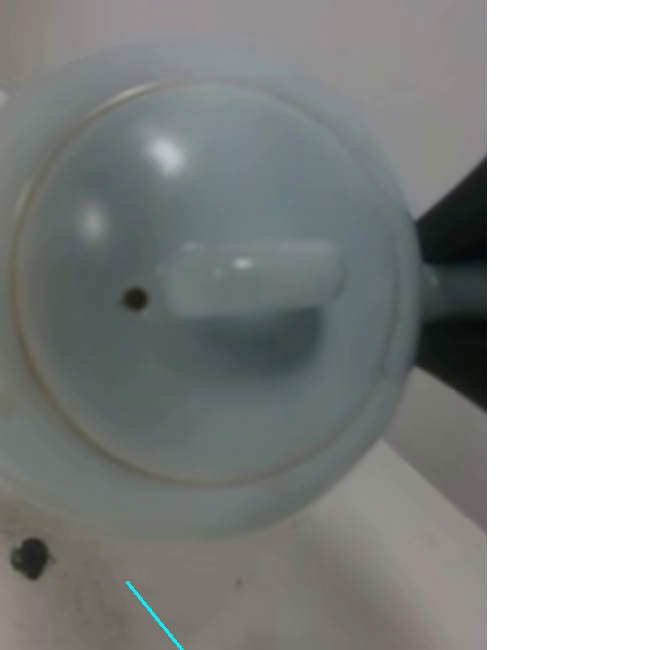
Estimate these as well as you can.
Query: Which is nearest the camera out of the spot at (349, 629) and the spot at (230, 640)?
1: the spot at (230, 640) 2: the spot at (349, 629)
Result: 1
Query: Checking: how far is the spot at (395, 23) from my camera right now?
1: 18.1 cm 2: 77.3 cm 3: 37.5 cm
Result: 3
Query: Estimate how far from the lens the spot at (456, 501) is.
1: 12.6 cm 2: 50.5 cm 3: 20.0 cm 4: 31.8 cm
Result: 4
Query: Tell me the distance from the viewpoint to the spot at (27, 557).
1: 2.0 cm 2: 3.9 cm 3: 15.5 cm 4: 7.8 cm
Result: 3
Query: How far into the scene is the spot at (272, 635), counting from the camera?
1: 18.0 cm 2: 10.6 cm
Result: 1
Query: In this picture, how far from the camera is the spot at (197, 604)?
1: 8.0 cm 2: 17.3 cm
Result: 2
